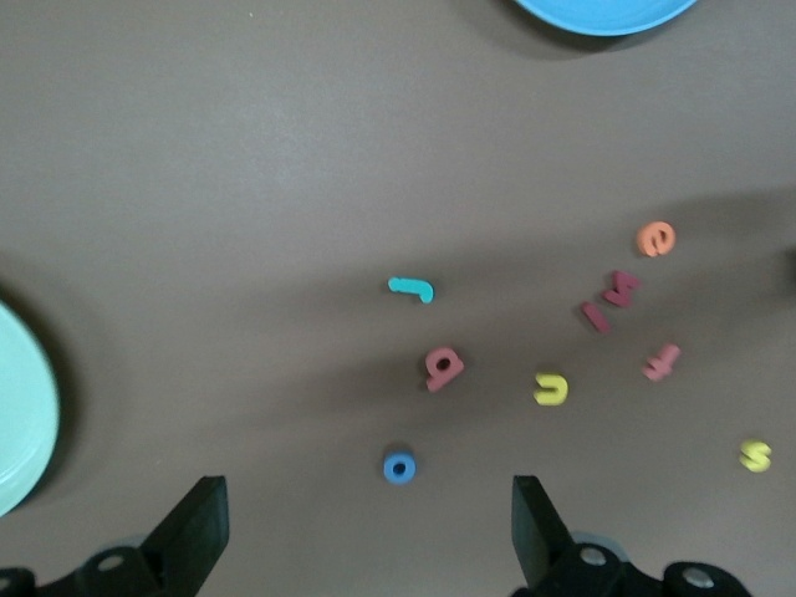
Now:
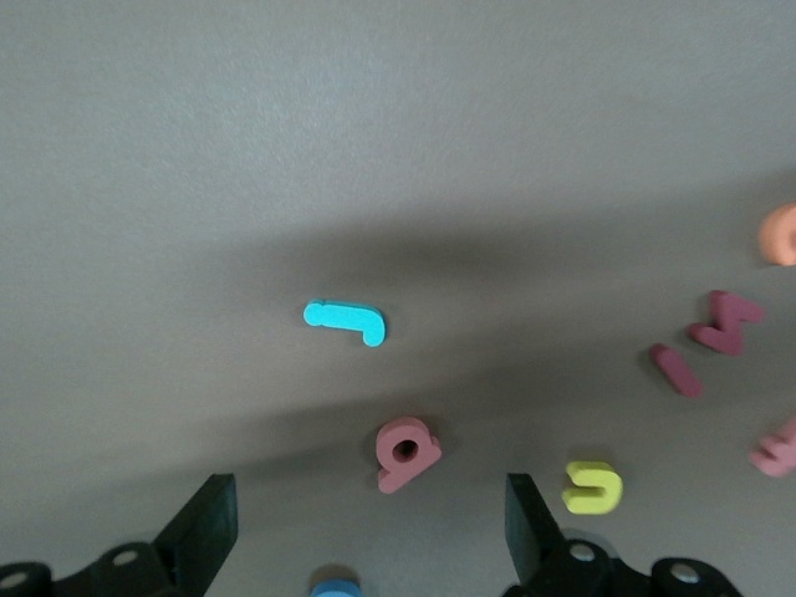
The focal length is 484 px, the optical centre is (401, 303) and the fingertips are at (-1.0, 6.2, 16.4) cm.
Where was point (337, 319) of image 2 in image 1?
[407, 286]
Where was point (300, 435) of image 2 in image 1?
[382, 356]
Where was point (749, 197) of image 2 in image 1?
[629, 219]
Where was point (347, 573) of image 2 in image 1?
[406, 445]
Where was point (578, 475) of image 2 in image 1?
[542, 380]
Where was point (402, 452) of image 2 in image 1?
[441, 366]
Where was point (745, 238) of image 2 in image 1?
[628, 241]
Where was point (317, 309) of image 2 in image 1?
[396, 281]
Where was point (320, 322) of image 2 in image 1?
[397, 289]
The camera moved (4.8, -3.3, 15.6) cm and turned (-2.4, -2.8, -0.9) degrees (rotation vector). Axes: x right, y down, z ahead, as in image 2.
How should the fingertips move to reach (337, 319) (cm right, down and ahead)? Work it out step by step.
In image 1: (407, 286)
Lens distortion: small
Corrected for the turn = (407, 286) rotated by (2.4, 2.8, 0.9) degrees = (431, 266)
Shift in x = 431 - 337 = 94 px
Pixels from centre = 431 - 401 = 30 px
Depth = (focal length × move right - pixels from centre × move ahead) / shift = (484 × 4.8 - 30 × 15.6) / 94 = (2323.2 - 468) / 94 = 1855.2 / 94 = 19.7 cm
Right of the camera = (x - centre x) × depth / focal length = (337 - 401) × 19.7 / 484 = -2.6 cm
Down from the camera = (y - centre y) × depth / focal length = (319 - 303) × 19.7 / 484 = 0.7 cm
Offset = (right, down, depth) - fingertips = (-2.6, 0.7, 19.7) - (-1.0, 6.2, 16.4) = (-1.6, -5.5, 3.3) cm
Between the fingers? no
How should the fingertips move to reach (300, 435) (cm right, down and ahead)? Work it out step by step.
In image 1: (382, 356)
Lens distortion: small
Corrected for the turn = (382, 356) rotated by (2.4, 2.8, 0.9) degrees = (405, 335)
Shift in x = 405 - 300 = 105 px
Pixels from centre = 405 - 401 = 4 px
Depth = (focal length × move right - pixels from centre × move ahead) / shift = (484 × 4.8 - 4 × 15.6) / 105 = (2323.2 - 62.4) / 105 = 2260.8 / 105 = 21.5 cm
Right of the camera = (x - centre x) × depth / focal length = (300 - 401) × 21.5 / 484 = -4.5 cm
Down from the camera = (y - centre y) × depth / focal length = (435 - 303) × 21.5 / 484 = 5.9 cm
Offset = (right, down, depth) - fingertips = (-4.5, 5.9, 21.5) - (-1.0, 6.2, 16.4) = (-3.5, -0.3, 5.1) cm
Between the fingers? no
